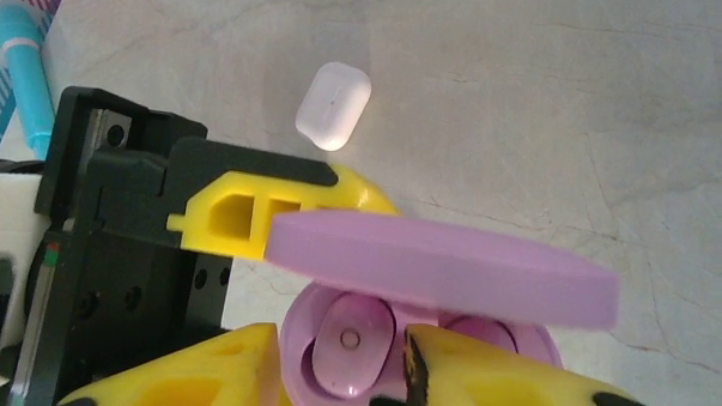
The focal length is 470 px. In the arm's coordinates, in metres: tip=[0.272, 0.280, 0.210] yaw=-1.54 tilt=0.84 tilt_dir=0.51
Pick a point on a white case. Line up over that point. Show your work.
White case: pixel (334, 105)
Spot straight below the gripper: (352, 345)
Gap right in the image ≈ -0.092 m
Gap up in the image ≈ 0.134 m
Image right, in the arm's axes = (cos(yaw), sin(yaw)) = (cos(-1.54), sin(-1.54)) = (0.031, -1.000)
Image up, in the arm's axes = (-sin(yaw), cos(yaw)) = (1.000, 0.031)
Move = gap right × image right + gap up × image up = -0.092 × (0.031, -1.000) + 0.134 × (1.000, 0.031) = (0.131, 0.096) m
Target = tip + move = (0.272, 0.280) + (0.131, 0.096) = (0.403, 0.376) m
Distance to move = √(0.131² + 0.096²) = 0.162 m
Lined up already (within 0.02 m)? 0.162 ≥ 0.02, so no
